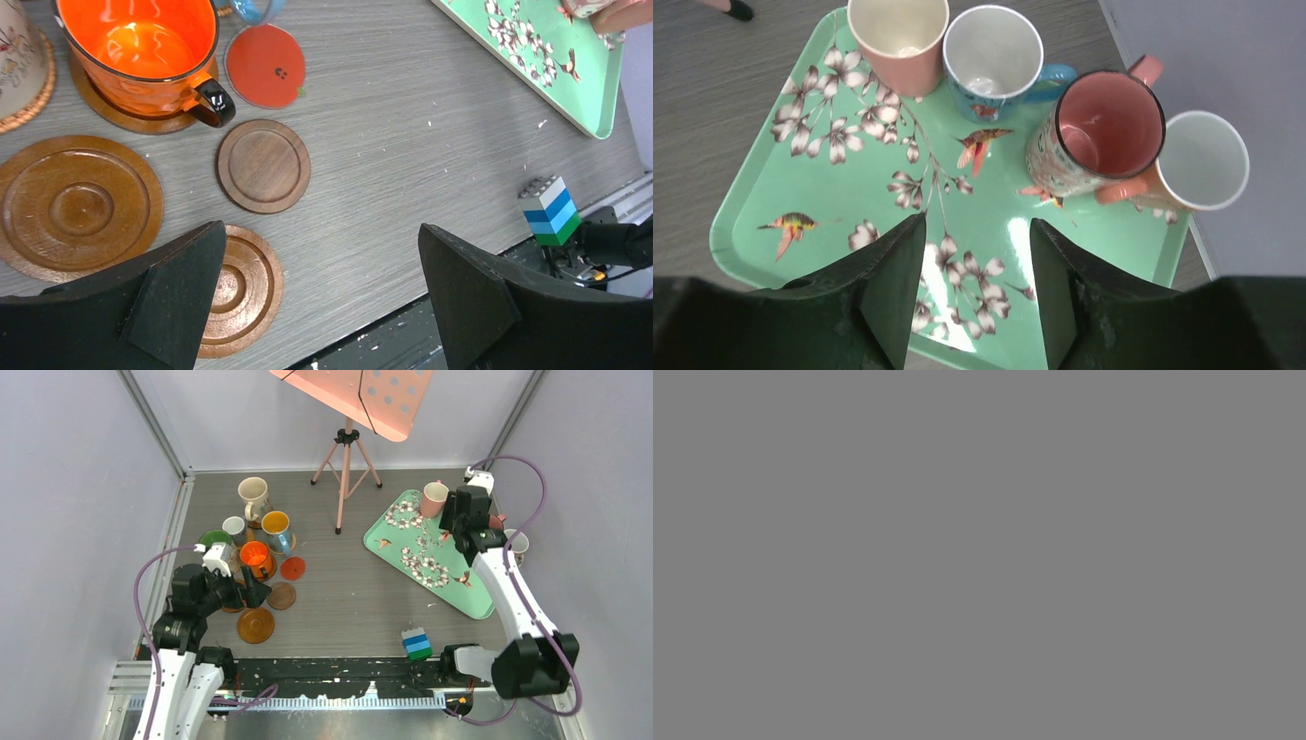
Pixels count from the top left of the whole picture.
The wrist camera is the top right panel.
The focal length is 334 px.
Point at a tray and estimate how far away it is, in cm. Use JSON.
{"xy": [761, 193], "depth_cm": 33.9}
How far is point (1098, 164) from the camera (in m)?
0.342
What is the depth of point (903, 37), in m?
0.348
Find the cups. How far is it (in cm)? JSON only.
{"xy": [899, 35], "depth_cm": 34.4}
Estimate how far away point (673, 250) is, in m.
0.329
